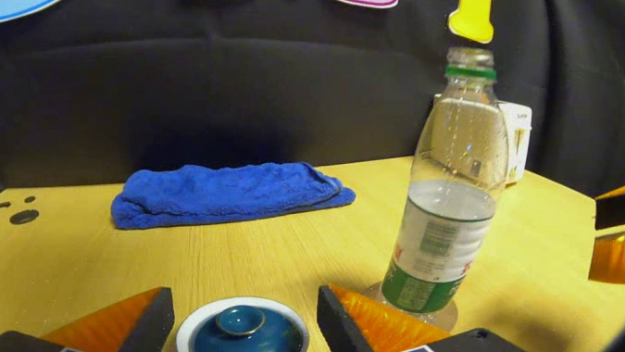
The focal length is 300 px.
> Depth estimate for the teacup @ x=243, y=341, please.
13.1 cm
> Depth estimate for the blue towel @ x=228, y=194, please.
41.1 cm
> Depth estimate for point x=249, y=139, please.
46.7 cm
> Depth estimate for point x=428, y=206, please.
16.1 cm
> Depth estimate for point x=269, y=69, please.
40.8 cm
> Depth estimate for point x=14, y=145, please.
30.3 cm
